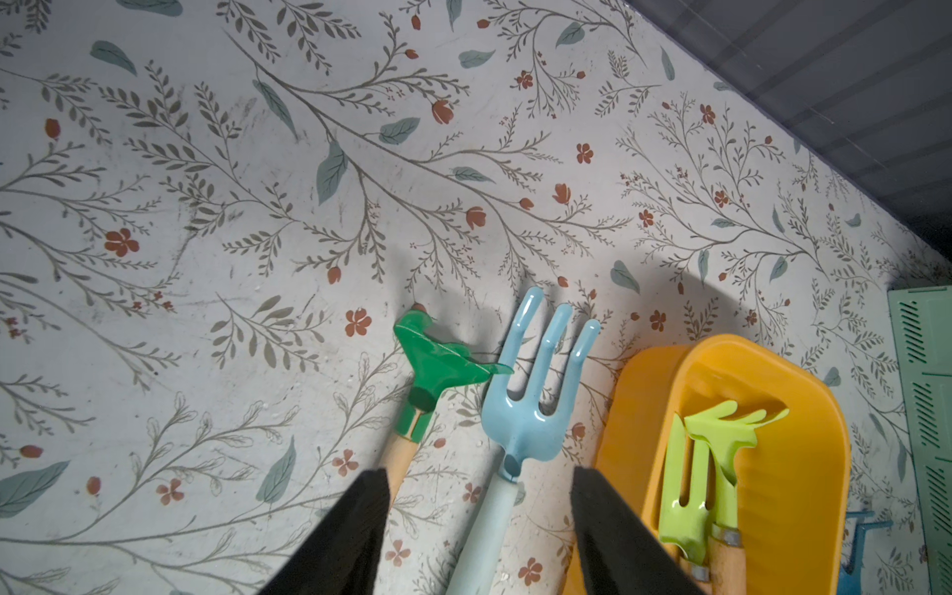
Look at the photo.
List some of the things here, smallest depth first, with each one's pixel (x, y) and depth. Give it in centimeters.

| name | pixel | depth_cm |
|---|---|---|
| light blue garden fork | [519, 426] | 22.8 |
| yellow plastic bin | [793, 486] | 25.1 |
| light green garden fork | [684, 526] | 25.7 |

